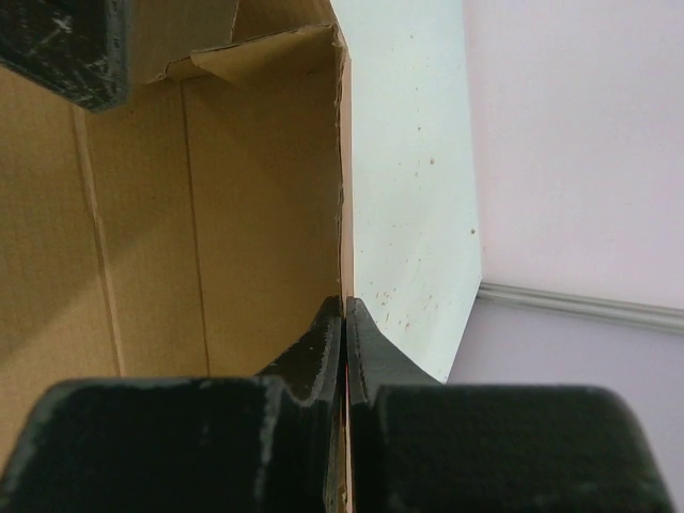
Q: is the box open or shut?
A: it's open, and you can see its inside walls.
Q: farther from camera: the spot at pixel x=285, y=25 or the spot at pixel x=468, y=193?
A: spot at pixel x=468, y=193
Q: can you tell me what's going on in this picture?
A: a black two-jawed gripper is closed around the edge of a brown cardboard box, with the inside of the box showing on the left. to the right there's a white surface with some small brown and reddish specks, and past that a pale pinkish area with a silvery strip. part of a dark, scuffed object pokes in at the top left.
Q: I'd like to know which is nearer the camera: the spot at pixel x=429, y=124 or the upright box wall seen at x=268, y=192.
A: upright box wall seen at x=268, y=192
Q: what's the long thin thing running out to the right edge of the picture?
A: a silvery grey strip or rail
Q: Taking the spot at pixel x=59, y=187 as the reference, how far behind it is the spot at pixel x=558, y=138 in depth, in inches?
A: 18.3
